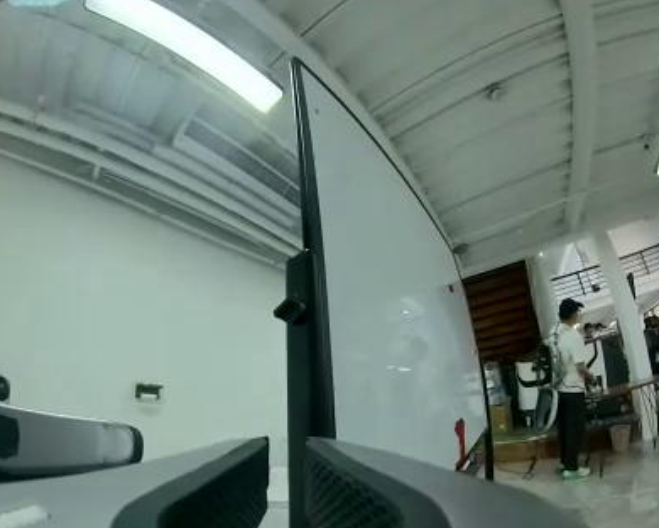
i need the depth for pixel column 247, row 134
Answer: 1.782 m
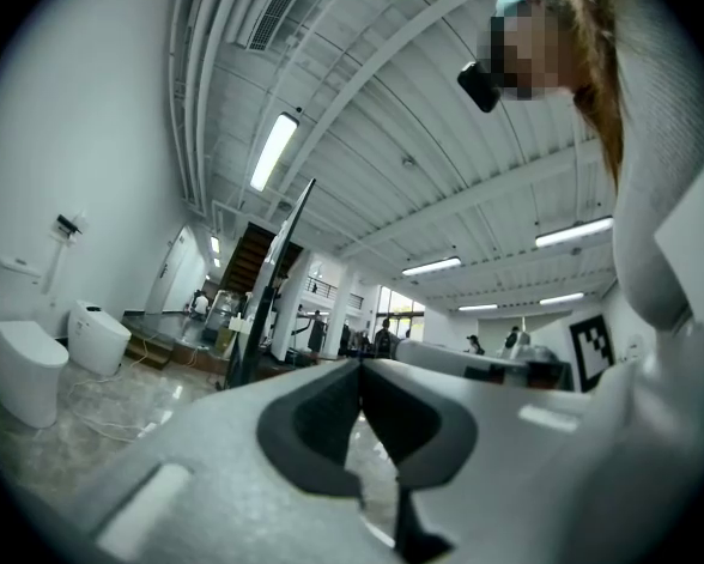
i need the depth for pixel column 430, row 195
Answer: 1.982 m
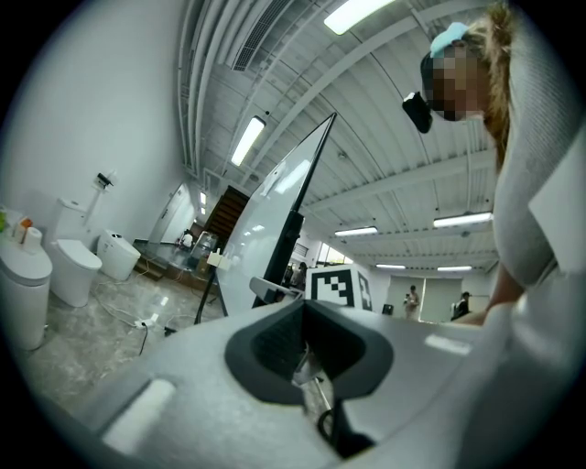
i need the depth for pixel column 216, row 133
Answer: 1.993 m
